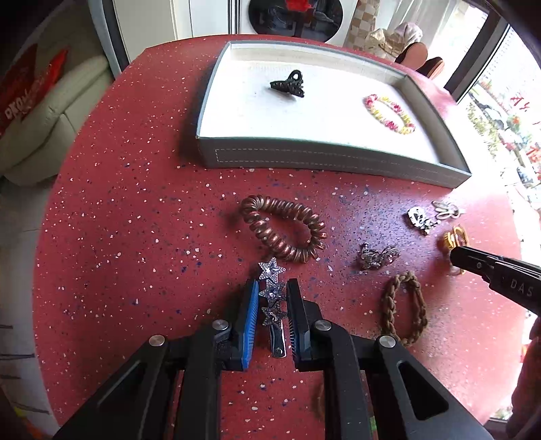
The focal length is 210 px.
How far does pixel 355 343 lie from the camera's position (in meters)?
0.068

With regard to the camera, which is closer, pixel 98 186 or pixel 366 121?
pixel 98 186

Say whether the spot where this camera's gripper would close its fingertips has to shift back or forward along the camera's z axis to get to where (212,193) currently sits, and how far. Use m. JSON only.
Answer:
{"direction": "forward", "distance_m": 0.020}

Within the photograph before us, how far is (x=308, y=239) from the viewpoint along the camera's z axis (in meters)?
0.145

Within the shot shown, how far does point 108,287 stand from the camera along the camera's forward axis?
12.0cm

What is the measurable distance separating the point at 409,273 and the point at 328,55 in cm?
29.6

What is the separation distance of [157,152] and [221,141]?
8.1cm

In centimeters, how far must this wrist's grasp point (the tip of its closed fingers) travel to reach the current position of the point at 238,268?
2.5

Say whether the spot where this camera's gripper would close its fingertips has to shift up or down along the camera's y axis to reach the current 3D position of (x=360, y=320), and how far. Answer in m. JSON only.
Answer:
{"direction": "down", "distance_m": 0.028}

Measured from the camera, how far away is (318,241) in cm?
13.2

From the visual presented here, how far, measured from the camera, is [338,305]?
132 mm

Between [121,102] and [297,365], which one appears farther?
[121,102]

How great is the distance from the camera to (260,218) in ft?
0.412

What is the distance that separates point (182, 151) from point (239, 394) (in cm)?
19.5

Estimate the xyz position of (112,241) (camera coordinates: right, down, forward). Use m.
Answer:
(-0.128, 0.008, 0.131)

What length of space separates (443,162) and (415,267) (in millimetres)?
160

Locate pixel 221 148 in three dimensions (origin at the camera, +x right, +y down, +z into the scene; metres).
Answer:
(-0.036, -0.058, 0.134)

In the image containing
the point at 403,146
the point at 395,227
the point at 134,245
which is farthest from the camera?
the point at 403,146

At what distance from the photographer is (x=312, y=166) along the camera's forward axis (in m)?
0.160

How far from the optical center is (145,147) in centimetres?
16.2

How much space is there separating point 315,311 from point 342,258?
2.53 inches

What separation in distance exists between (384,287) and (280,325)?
84mm

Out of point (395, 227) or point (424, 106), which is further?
point (424, 106)

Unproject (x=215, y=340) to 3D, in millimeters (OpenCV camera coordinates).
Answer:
(-21, 40, 67)

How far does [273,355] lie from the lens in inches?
4.46

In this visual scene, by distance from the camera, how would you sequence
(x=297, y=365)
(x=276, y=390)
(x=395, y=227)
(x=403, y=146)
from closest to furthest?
(x=297, y=365), (x=276, y=390), (x=395, y=227), (x=403, y=146)

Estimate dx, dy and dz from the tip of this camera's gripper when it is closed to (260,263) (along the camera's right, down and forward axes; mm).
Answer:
(-8, -14, 0)
